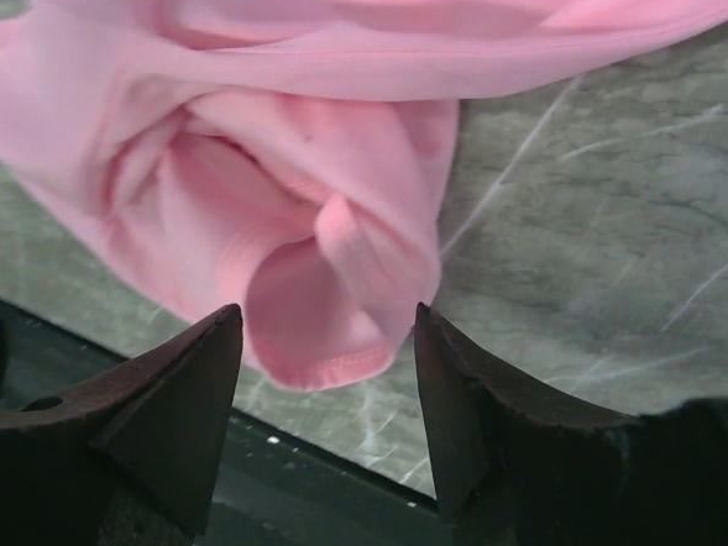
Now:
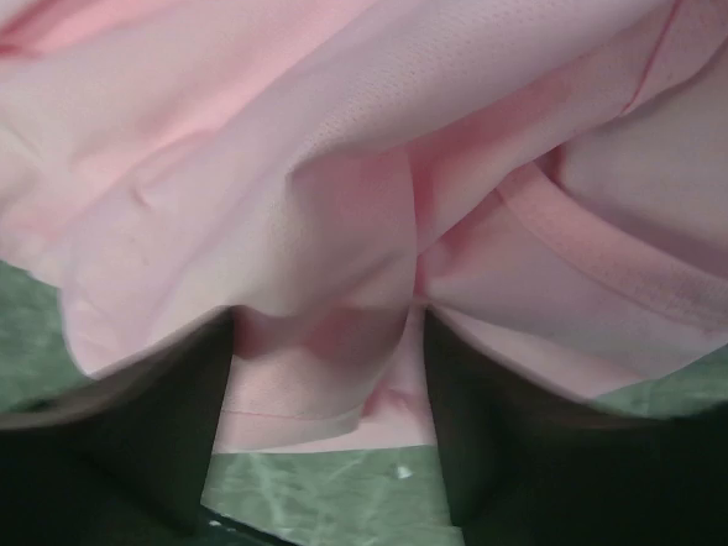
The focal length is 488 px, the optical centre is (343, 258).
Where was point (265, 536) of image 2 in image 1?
[340, 462]
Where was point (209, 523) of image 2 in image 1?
[267, 439]
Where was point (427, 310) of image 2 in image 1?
on the gripper
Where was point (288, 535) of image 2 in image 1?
[374, 464]
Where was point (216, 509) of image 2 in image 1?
[283, 425]
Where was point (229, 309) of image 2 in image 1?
moved
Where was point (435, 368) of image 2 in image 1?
on the gripper
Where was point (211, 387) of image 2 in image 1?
on the gripper
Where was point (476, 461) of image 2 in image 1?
on the gripper
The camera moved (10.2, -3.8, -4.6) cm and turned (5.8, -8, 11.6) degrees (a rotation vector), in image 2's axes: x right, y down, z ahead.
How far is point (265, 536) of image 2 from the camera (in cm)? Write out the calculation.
Match in image 1: (340, 462)
Lens distortion: small
With the camera's turn undone = (340, 462) rotated by (-5.8, 8, -11.6) degrees = (459, 515)
Disparity in x = 459 - 265 = 194 px
Pixels from centre = 459 - 343 = 116 px
Depth = (focal length * move right - pixels from centre * move ahead) / disparity = (488 * 10.2 - 116 * (-4.6)) / 194 = (4977.6 - (-533.6)) / 194 = 5511.2 / 194 = 28.4 cm
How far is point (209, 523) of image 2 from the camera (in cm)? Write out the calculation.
Match in image 1: (267, 439)
Lens distortion: small
With the camera's turn undone = (267, 439) rotated by (-5.8, 8, -11.6) degrees = (378, 501)
Disparity in x = 378 - 209 = 169 px
Pixels from centre = 378 - 343 = 35 px
Depth = (focal length * move right - pixels from centre * move ahead) / disparity = (488 * 10.2 - 35 * (-4.6)) / 169 = (4977.6 - (-161)) / 169 = 5138.6 / 169 = 30.4 cm
